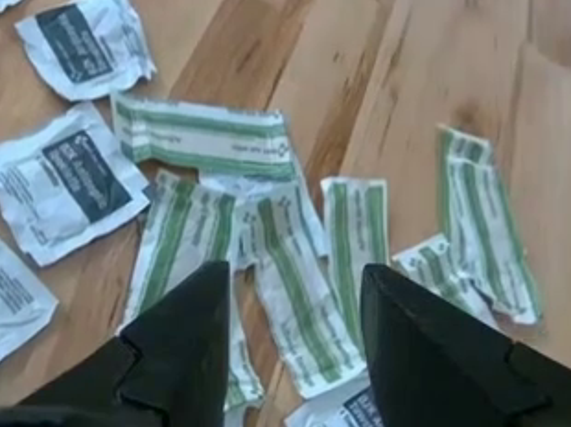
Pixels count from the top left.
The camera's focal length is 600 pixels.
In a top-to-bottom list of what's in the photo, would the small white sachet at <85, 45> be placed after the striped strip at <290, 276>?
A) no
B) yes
A)
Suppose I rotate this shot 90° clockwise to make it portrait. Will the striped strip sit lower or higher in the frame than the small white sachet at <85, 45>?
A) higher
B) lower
B)
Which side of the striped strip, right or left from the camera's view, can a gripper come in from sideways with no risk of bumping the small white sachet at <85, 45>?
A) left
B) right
B)
